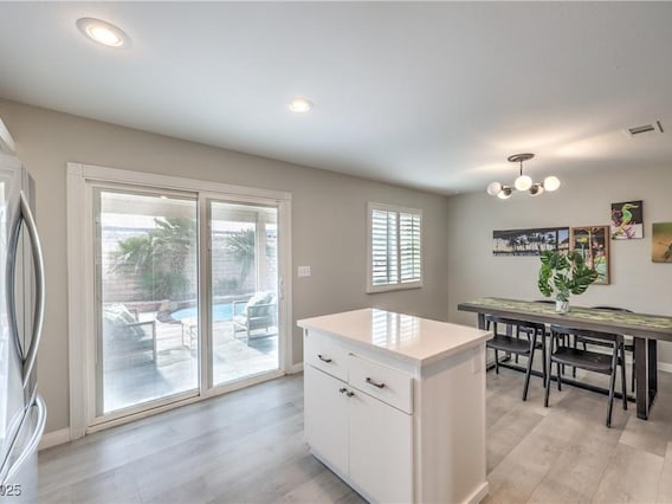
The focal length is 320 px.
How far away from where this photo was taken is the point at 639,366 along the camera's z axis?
8.97 ft

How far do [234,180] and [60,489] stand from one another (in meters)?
2.63

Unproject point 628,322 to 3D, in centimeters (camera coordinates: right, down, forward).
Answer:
(256, 61, 282)

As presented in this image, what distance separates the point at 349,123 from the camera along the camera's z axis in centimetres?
260

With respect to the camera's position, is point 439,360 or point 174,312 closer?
point 439,360

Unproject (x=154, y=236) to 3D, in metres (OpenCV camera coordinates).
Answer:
(-1.61, -0.14, 2.81)

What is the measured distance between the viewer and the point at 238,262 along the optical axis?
10.9 ft

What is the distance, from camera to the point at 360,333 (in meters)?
1.91

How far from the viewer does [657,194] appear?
385 centimetres

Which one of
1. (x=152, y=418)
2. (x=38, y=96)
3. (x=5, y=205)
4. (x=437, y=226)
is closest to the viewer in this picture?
(x=5, y=205)

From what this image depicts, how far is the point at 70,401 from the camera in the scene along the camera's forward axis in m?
2.38

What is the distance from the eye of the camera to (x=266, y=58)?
1.72 m

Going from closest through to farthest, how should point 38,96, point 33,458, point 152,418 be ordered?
point 33,458 → point 38,96 → point 152,418

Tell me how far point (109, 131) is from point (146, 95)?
73cm

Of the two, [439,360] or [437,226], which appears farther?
[437,226]

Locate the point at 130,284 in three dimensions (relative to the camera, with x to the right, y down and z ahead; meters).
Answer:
(-1.75, 0.28, 2.69)

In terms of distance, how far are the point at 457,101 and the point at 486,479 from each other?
7.98ft

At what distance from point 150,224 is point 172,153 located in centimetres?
67

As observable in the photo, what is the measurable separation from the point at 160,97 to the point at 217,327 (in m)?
2.07

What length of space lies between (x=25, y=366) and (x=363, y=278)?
361 cm

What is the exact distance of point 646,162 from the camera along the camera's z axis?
3.74 metres

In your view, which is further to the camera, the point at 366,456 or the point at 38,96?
the point at 38,96

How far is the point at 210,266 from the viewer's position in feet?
10.2
